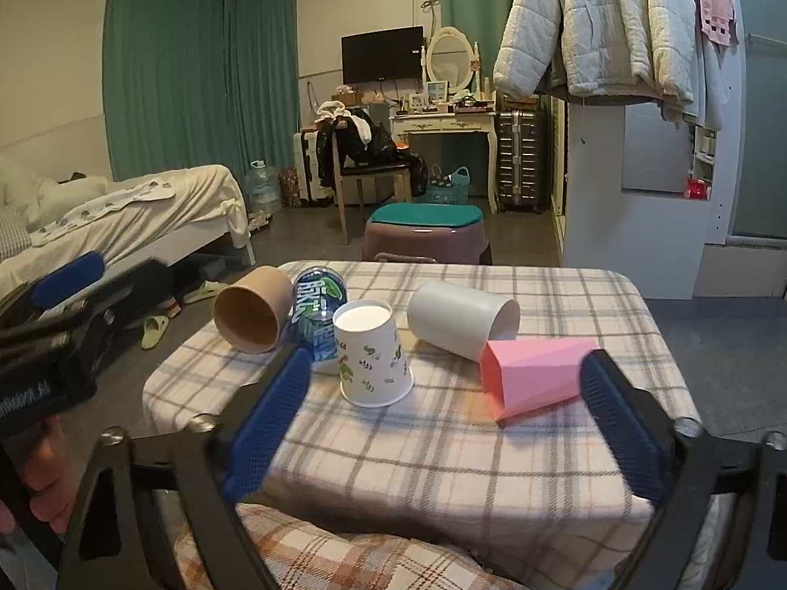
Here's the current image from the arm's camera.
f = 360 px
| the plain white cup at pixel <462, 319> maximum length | 11.7 centimeters. |
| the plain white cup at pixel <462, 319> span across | 6.6 centimeters. |
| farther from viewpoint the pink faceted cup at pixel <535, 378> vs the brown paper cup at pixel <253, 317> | The brown paper cup. |
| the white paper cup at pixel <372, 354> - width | 5.9 centimeters. |
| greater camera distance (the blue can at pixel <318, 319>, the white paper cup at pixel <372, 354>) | The blue can. |
